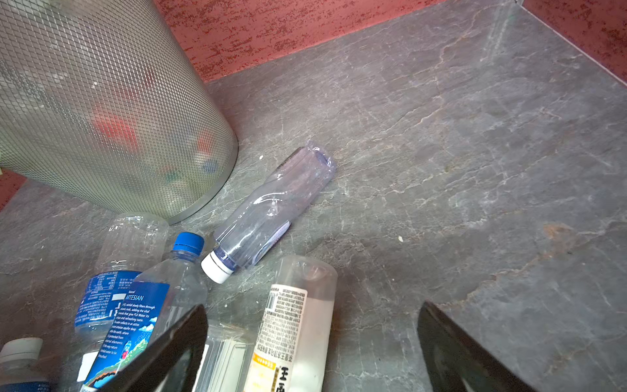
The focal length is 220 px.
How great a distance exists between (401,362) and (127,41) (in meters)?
0.362

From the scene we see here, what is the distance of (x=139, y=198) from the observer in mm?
280

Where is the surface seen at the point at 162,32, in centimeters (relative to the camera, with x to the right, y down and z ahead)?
(-16.4, -16.4, 24.5)

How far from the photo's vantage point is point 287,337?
6.38 inches

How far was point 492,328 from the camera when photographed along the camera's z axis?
17.7cm

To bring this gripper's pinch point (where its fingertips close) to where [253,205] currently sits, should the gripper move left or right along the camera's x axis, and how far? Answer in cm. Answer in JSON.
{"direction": "left", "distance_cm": 6.0}

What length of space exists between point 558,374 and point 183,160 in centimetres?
39.8

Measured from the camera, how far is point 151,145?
25.3 cm

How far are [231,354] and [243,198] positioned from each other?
186 mm

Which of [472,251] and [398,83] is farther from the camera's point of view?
[398,83]

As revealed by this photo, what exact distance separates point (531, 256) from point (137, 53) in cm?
40.6

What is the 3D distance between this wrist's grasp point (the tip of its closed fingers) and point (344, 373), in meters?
0.138

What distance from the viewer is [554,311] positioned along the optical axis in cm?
17.2

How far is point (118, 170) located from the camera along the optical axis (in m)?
0.243

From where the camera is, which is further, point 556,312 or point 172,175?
point 172,175

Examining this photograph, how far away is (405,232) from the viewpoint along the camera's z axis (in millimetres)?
233

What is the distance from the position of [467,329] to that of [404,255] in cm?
7.0

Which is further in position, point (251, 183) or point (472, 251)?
point (251, 183)

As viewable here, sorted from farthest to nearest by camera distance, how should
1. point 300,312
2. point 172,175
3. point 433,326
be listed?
point 172,175 → point 300,312 → point 433,326

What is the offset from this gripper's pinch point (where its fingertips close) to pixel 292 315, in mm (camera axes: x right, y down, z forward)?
(-12, 39, 74)

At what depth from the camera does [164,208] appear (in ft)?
1.003

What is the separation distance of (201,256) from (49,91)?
20.4 centimetres

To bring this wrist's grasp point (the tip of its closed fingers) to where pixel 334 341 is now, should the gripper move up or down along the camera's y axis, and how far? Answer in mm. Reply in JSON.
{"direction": "down", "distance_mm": 79}

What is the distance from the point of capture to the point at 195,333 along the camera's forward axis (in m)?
0.087

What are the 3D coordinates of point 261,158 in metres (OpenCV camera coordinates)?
(-0.078, -0.047, 0.354)

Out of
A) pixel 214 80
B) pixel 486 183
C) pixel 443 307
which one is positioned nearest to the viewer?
pixel 443 307

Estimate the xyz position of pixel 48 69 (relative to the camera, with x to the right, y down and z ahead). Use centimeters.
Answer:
(-20.3, -8.8, 17.1)
